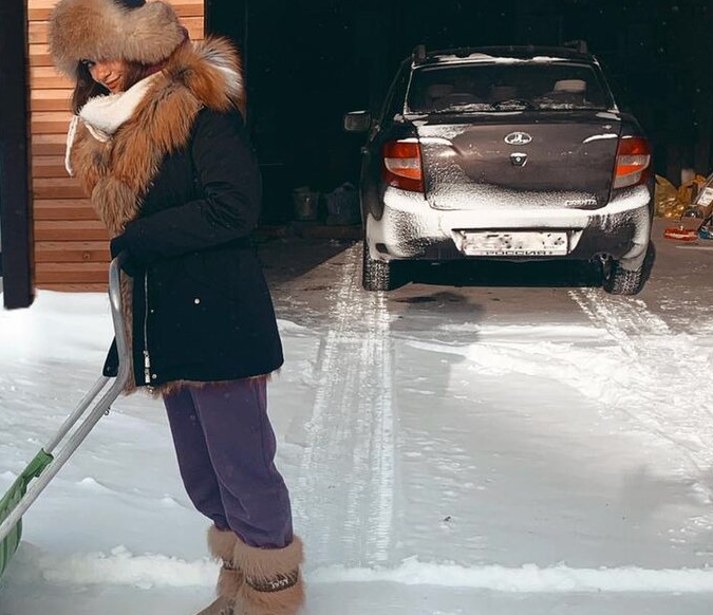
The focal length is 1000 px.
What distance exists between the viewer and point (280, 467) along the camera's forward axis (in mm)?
4084

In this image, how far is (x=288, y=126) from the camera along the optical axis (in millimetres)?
13277

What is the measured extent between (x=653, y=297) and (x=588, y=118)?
1.49 meters

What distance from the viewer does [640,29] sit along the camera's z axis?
1299 centimetres

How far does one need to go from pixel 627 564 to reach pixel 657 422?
143 cm

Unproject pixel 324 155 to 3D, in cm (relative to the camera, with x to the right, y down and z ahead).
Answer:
(-42, -201, 1313)

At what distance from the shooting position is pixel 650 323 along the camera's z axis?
20.7ft

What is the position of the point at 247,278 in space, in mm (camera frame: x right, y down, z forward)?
(-281, -76, 2572)

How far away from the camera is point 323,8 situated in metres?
13.3

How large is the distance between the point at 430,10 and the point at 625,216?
768 cm

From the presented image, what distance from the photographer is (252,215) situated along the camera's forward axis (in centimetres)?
250

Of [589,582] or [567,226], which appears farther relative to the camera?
[567,226]

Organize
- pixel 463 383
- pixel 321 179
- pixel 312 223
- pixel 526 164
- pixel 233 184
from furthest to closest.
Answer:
pixel 321 179 > pixel 312 223 > pixel 526 164 > pixel 463 383 > pixel 233 184

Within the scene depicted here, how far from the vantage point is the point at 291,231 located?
10322 millimetres

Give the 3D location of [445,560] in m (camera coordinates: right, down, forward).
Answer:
(0.28, 0.81, 3.30)

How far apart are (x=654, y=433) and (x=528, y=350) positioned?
1307mm

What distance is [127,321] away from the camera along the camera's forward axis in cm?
264

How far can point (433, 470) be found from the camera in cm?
407

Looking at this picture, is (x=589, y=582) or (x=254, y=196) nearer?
(x=254, y=196)

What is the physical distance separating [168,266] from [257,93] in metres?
11.1

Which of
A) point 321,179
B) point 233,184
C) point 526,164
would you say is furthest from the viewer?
point 321,179

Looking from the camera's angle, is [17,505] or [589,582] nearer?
[17,505]

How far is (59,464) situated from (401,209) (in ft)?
13.5
